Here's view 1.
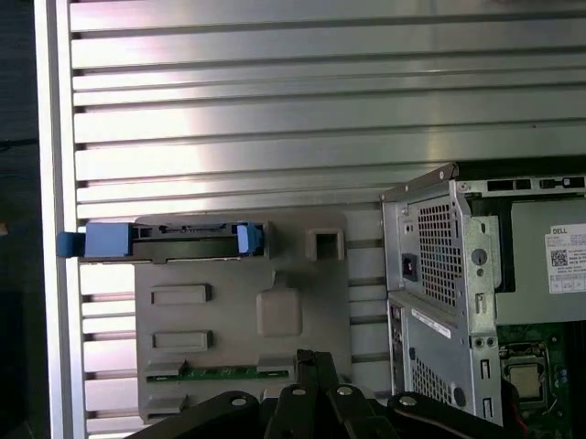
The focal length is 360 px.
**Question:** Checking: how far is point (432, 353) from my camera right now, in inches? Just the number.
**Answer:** 10.3

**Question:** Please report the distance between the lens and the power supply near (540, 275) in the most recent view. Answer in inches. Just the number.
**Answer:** 8.8

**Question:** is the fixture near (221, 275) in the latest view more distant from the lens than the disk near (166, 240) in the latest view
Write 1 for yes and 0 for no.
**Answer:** 1

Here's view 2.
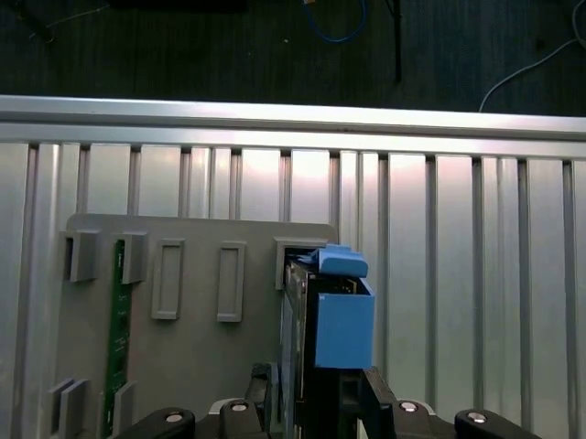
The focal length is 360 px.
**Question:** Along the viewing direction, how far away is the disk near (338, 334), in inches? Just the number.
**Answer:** 5.0

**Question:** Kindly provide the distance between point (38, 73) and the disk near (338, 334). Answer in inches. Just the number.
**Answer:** 52.2

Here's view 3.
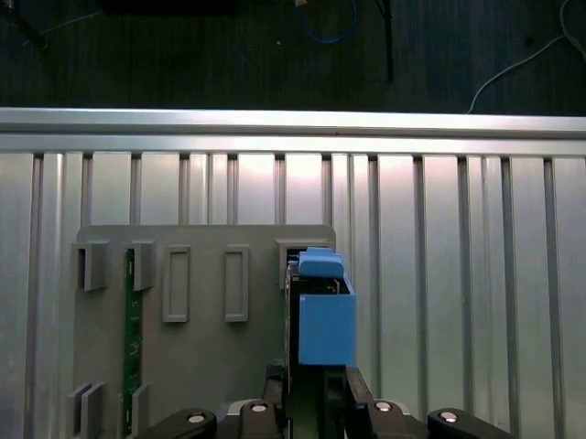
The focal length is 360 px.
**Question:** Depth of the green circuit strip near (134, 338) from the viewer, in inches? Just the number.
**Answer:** 10.7

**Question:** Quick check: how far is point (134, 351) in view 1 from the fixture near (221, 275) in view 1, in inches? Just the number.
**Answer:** 4.7

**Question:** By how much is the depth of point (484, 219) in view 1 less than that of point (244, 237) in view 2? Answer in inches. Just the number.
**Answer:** 2.6

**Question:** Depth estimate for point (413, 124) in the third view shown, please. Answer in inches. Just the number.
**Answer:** 12.4

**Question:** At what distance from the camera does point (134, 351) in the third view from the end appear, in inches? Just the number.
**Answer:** 14.6

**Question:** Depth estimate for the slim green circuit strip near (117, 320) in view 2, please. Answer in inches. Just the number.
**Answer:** 9.9

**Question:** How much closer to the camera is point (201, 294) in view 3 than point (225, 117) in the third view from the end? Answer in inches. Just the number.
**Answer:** 3.8

